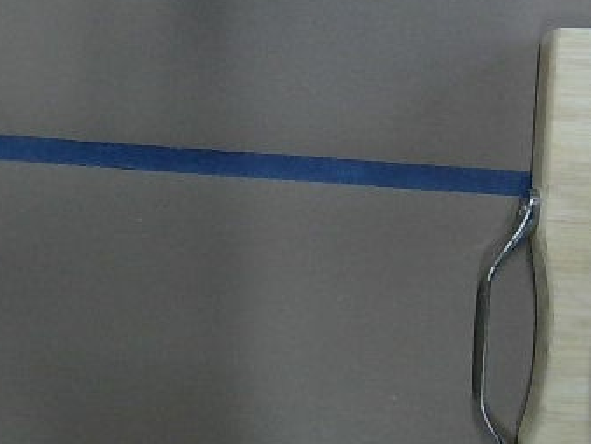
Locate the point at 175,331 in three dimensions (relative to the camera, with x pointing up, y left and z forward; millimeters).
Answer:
(-44, 48, 323)

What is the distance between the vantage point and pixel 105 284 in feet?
1.057

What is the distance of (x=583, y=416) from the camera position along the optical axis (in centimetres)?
31.2

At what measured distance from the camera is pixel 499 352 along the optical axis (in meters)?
0.324

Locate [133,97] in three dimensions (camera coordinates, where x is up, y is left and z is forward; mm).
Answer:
(50, 64, 318)

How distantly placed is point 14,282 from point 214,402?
3.66 inches

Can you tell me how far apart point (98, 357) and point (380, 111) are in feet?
0.489

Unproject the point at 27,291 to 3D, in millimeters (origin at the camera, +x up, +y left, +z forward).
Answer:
(-27, 107, 322)

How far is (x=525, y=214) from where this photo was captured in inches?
12.34

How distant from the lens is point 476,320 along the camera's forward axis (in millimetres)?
324

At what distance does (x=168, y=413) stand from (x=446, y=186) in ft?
0.469

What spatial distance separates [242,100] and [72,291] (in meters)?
0.102

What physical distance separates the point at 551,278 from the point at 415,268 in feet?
0.169

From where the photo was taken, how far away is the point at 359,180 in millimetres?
321

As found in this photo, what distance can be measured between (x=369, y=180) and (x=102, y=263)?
0.111 m

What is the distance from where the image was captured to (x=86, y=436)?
0.325 metres

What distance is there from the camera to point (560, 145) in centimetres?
30.8

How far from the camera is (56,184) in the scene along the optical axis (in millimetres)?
320
